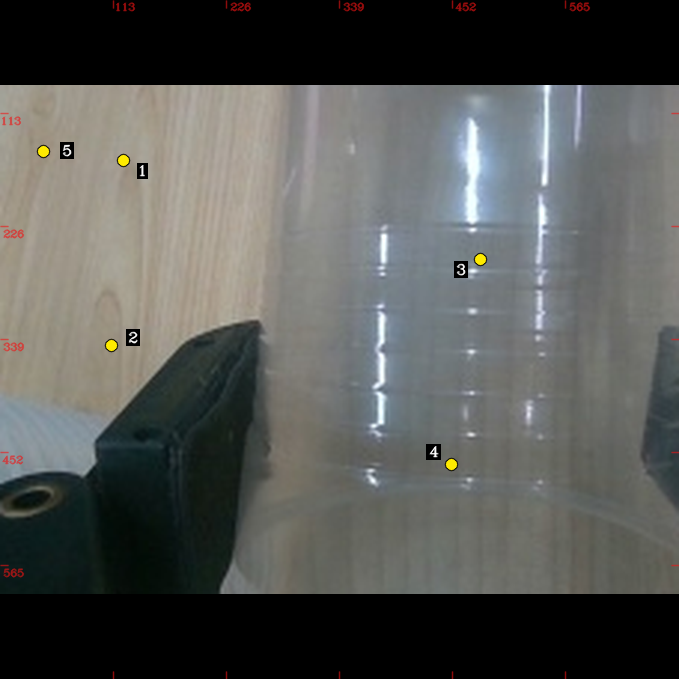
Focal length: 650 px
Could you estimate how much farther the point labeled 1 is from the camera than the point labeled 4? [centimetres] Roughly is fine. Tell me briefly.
19 centimeters behind.

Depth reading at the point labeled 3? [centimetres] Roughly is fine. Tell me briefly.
7 centimeters, roughly.

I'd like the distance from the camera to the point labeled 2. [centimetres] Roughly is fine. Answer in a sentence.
Its depth is about 23 centimeters.

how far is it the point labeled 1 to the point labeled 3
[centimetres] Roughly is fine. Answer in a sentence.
It's about 22 centimeters.

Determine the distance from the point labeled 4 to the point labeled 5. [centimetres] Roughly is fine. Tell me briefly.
About 27 centimeters.

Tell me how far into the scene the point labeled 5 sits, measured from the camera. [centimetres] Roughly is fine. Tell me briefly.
Looks like 28 centimeters.

